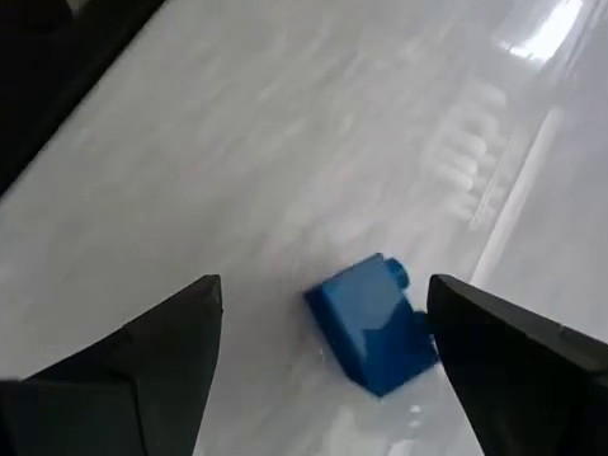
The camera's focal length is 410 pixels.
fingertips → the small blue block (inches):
0.6
